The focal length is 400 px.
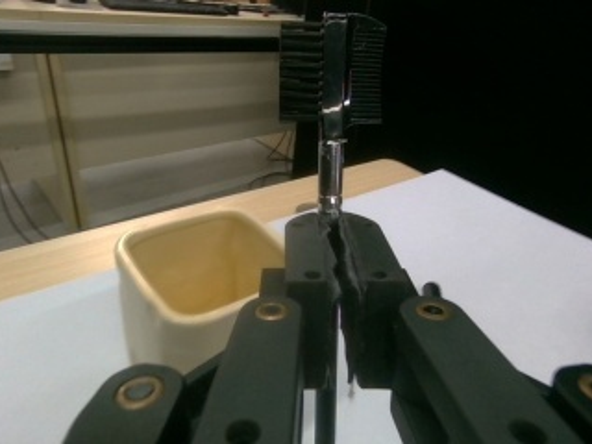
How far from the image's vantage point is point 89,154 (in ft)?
4.466

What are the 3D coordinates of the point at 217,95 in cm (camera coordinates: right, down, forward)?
(-31.2, -50.3, 158.8)

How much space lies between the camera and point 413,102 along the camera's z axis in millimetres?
1241

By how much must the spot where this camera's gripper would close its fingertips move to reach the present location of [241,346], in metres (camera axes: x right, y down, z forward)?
(-0.017, 0.012, -0.050)

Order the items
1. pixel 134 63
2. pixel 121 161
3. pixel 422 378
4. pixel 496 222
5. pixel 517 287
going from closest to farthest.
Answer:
pixel 422 378
pixel 517 287
pixel 496 222
pixel 134 63
pixel 121 161

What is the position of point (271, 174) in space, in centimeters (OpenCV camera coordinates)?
(-13.0, -24.5, 209.0)

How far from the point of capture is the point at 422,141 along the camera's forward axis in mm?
1241

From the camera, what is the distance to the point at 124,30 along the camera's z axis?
928mm

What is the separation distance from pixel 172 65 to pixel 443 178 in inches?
45.24

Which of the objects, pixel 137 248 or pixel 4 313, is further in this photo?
pixel 4 313

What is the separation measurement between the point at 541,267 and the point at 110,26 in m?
0.999

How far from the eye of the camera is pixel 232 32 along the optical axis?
112.6 cm

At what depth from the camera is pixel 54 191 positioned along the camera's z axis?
137.0 cm

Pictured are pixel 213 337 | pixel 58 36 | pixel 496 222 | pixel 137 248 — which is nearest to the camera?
pixel 213 337

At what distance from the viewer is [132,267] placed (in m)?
0.186

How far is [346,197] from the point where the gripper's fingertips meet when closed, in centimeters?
44.7

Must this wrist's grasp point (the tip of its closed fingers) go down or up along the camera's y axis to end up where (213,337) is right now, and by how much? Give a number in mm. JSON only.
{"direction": "down", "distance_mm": 43}

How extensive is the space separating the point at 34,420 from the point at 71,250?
19.5 centimetres

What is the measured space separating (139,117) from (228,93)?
37.8cm

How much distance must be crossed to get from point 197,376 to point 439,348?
39mm

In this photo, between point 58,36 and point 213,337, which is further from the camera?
point 58,36

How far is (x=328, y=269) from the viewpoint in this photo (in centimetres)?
8.4

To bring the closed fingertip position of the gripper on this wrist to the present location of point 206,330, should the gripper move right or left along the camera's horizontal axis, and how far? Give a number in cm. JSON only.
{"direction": "left", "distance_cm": 4.6}

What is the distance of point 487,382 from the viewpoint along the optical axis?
0.183 feet

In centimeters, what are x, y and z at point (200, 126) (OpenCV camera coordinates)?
(-38.3, -38.2, 160.7)

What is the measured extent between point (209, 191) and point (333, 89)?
1.799 meters

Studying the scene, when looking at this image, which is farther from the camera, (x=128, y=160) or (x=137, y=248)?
(x=128, y=160)
